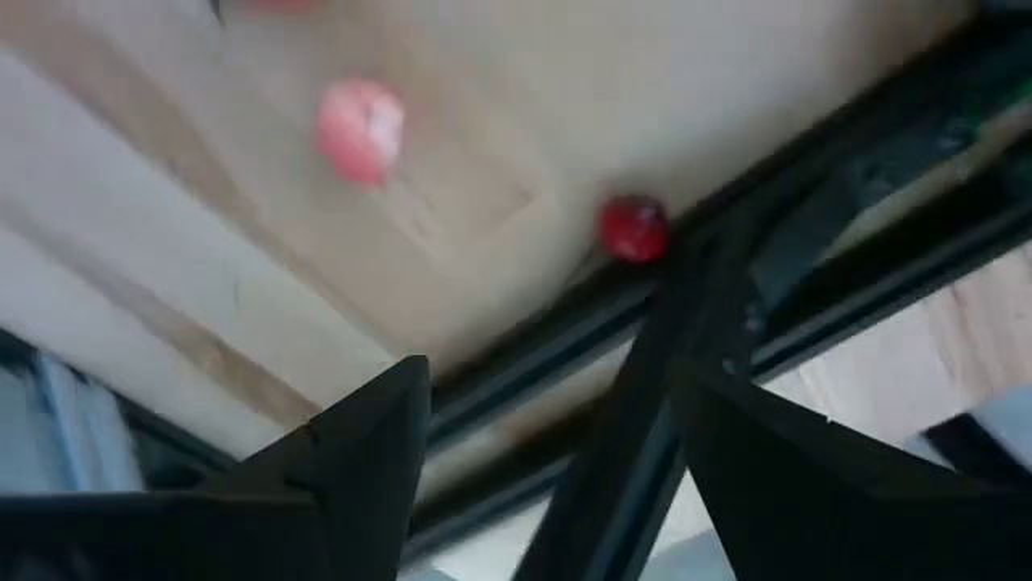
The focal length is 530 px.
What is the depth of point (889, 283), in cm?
18.0
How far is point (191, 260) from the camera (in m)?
0.182
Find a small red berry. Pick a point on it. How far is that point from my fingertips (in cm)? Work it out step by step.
Where the fingertips would meet: pixel (565, 378), depth ≈ 10.9 cm
Small red berry: pixel (632, 228), depth ≈ 16.6 cm
Forward = object depth - fingertip depth = 16.6 - 10.9 = 5.7 cm
Right of the fingertips ≈ 2.7 cm
Down from the fingertips ≈ -3.7 cm
Straight-line distance = √(forward² + right² + down²) = √(5.7² + 2.7² + (-3.7)²) = 7.3 cm
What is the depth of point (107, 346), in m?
0.200
